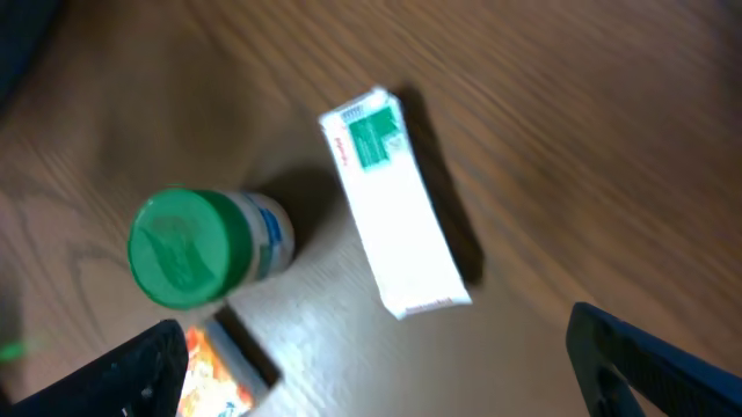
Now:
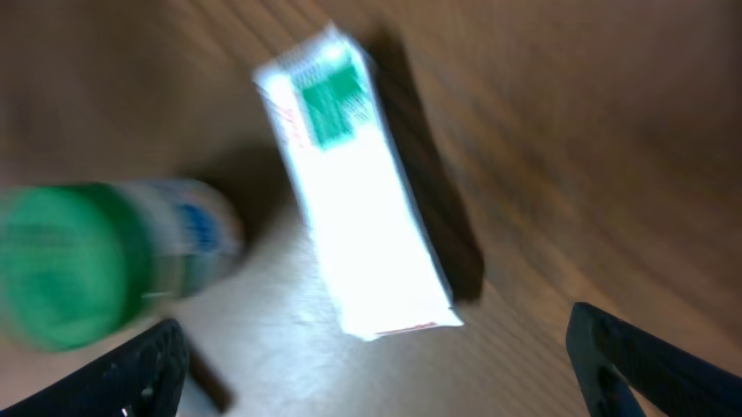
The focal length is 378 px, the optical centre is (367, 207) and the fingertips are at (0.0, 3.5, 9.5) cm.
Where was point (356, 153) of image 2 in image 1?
[392, 174]
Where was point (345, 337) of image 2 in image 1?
[377, 317]
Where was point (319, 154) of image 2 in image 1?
[363, 174]
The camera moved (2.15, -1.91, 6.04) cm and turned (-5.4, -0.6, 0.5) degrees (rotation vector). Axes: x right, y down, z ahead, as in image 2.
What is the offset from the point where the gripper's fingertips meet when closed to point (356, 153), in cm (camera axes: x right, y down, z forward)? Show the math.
In image 1: (392, 174)
Lens distortion: small
Corrected for the turn = (392, 174) rotated by (5.4, 0.6, -0.5) degrees = (396, 137)
Disparity in x = 396 - 356 = 40 px
Pixels from centre = 396 - 367 = 29 px
Depth = (focal length * move right - pixels from centre * move ahead) / disparity = (378 * 2.15 - 29 * 6.04) / 40 = (812.7 - 175.16) / 40 = 637.54 / 40 = 15.9 cm
Right of the camera = (x - centre x) * depth / focal length = (356 - 367) * 15.9 / 378 = -0.5 cm
Down from the camera = (y - centre y) * depth / focal length = (153 - 207) * 15.9 / 378 = -2.3 cm
Offset = (right, down, depth) - fingertips = (-0.5, -2.3, 15.9) - (0.0, 3.5, 9.5) = (-0.5, -5.8, 6.4) cm
Would closing now pinch that exact spot? no
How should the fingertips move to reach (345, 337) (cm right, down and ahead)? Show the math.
In image 1: (377, 317)
Lens distortion: small
Corrected for the turn = (377, 317) rotated by (5.4, 0.6, -0.5) degrees = (381, 279)
Disparity in y = 279 - 337 = -58 px
Pixels from centre = 279 - 207 = 72 px
Depth = (focal length * move down - pixels from centre * move ahead) / disparity = (378 * (-1.91) - 72 * 6.04) / (-58) = (-721.98 - 434.88) / (-58) = -1156.86 / (-58) = 19.9 cm
Right of the camera = (x - centre x) * depth / focal length = (345 - 367) * 19.9 / 378 = -1.2 cm
Down from the camera = (y - centre y) * depth / focal length = (337 - 207) * 19.9 / 378 = 6.8 cm
Offset = (right, down, depth) - fingertips = (-1.2, 6.8, 19.9) - (0.0, 3.5, 9.5) = (-1.2, 3.3, 10.4) cm
Would closing now pinch that exact spot? no
